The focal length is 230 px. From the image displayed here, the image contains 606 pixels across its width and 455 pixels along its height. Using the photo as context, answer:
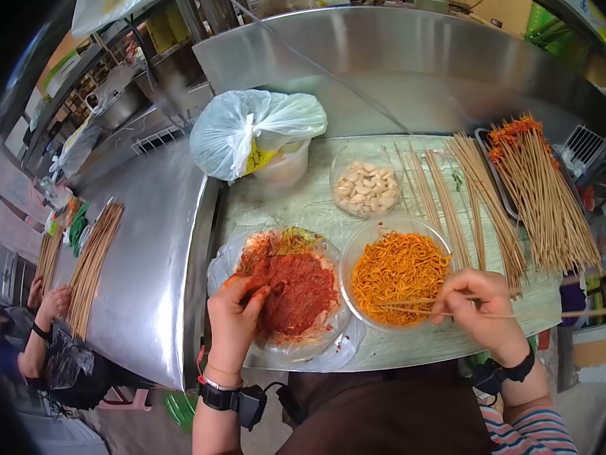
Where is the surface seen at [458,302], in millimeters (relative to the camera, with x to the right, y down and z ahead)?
(151, 73, 183)

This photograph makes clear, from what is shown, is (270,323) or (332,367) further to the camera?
(270,323)

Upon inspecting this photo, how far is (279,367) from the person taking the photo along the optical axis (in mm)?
362

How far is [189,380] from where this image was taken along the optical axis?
11.52 inches

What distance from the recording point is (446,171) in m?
0.478

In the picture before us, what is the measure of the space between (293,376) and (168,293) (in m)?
0.329

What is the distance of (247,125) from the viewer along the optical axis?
38.6 cm

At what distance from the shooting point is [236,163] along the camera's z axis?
33.3cm

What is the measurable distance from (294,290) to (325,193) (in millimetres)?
223

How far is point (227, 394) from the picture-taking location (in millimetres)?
247

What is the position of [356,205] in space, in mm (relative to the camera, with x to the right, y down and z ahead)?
(103, -44, 445)

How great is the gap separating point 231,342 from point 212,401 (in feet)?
0.321

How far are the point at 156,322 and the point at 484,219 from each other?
2.305 feet

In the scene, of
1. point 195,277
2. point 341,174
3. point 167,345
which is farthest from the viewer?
point 341,174

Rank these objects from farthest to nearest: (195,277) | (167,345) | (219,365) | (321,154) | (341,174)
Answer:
(321,154) → (341,174) → (195,277) → (167,345) → (219,365)

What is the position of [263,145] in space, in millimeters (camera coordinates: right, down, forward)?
(-77, -154, 418)

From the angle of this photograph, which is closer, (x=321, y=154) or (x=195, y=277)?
(x=195, y=277)

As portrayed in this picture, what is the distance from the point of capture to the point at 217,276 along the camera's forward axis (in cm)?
43.6

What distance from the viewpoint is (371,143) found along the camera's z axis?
55.3 centimetres

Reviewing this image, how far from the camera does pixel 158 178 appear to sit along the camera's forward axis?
49.7 centimetres

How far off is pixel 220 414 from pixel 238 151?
0.392m

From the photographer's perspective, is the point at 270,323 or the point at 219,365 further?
the point at 270,323

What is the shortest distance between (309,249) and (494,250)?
0.397m
